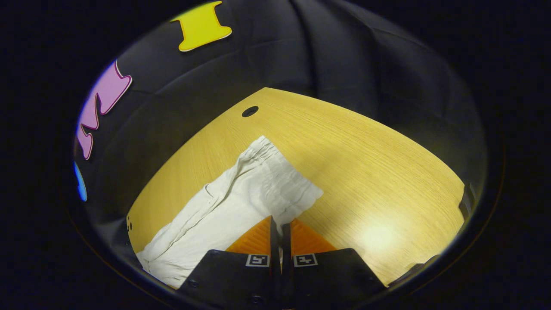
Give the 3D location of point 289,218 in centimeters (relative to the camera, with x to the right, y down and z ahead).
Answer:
(1.5, 7.9, 14.9)

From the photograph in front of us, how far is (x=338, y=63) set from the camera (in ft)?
1.215

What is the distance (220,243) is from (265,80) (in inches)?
23.19

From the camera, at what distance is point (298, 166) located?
21.1 cm

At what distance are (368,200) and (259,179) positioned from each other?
15.5cm

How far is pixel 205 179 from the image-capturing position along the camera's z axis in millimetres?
264

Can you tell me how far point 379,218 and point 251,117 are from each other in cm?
38.7

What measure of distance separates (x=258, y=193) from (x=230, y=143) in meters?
0.194

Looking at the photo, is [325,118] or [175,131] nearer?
[325,118]

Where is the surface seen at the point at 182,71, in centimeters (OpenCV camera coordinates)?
(-28.4, -29.8, 25.8)

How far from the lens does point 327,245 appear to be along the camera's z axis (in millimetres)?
76

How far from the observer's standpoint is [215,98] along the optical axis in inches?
16.57

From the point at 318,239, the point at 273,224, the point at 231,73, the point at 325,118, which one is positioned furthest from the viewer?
the point at 231,73

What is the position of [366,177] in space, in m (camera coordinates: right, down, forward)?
(0.122, 0.029, 0.160)

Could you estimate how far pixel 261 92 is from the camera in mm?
489

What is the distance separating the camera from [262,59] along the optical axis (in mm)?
379

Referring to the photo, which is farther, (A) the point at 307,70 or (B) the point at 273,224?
(A) the point at 307,70

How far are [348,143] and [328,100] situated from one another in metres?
0.451

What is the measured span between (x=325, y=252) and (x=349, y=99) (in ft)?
2.003

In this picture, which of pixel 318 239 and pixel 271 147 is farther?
pixel 271 147

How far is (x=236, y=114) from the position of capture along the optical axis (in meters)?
0.427

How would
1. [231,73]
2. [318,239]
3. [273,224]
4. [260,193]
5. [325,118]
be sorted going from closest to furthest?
[318,239], [273,224], [260,193], [325,118], [231,73]

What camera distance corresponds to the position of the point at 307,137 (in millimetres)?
248
